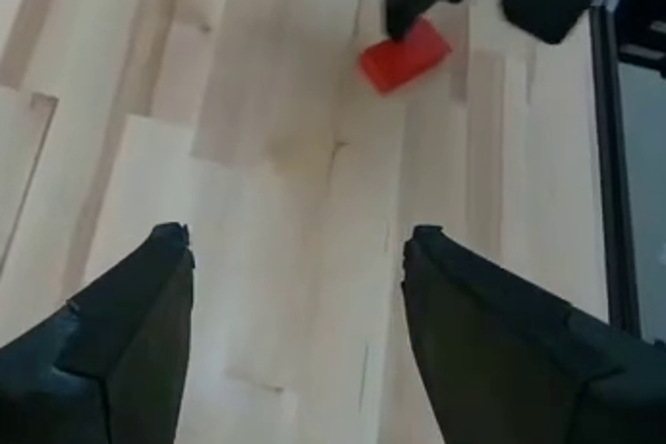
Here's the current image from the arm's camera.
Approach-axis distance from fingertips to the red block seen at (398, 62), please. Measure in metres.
About 0.321 m.
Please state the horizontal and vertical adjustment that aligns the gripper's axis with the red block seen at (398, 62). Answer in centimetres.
Right by 9.4 cm and down by 3.8 cm.
